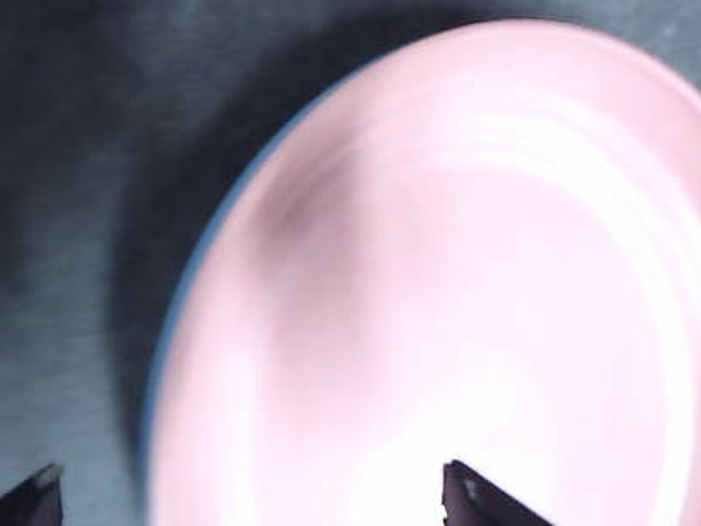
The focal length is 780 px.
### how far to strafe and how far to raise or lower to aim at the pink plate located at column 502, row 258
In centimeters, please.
right 6.6 cm, up 0.8 cm

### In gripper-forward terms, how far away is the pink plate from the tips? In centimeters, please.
around 9.6 cm

